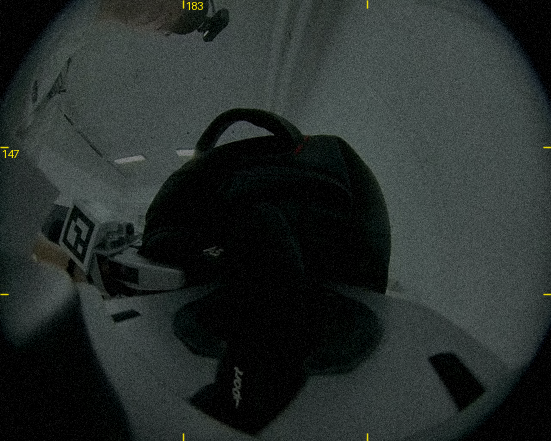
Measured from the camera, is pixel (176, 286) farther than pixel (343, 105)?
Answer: No.
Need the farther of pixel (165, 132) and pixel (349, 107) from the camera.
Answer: Pixel (165, 132).
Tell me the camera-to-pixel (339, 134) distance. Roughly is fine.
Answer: About 27 inches.
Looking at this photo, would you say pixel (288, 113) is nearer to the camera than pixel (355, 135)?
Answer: No.
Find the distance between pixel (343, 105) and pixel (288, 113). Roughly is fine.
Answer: About 55 inches.
